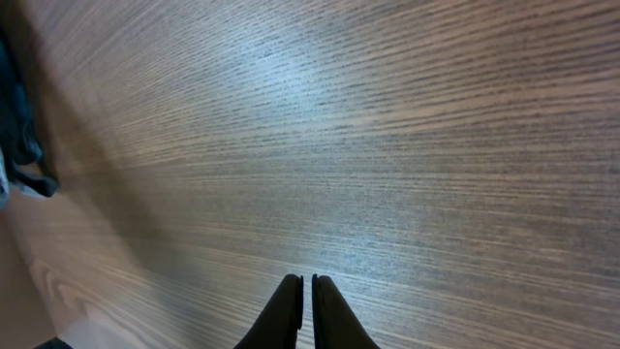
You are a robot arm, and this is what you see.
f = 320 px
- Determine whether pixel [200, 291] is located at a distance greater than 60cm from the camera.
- no
